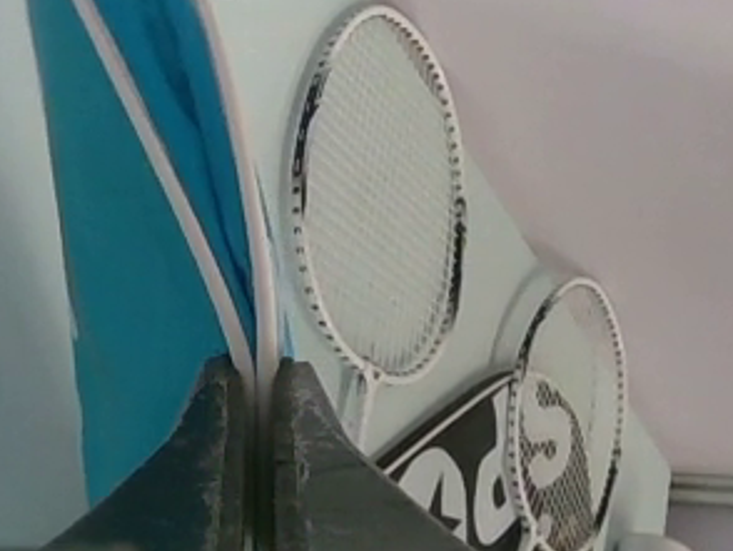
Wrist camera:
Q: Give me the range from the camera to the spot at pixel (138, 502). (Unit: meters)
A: 0.089 m
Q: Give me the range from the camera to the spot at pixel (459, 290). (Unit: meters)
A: 0.683 m
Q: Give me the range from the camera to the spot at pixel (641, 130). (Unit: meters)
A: 0.682 m
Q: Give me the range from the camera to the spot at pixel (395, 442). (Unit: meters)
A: 0.612 m
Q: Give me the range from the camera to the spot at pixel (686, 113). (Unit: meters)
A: 0.658 m
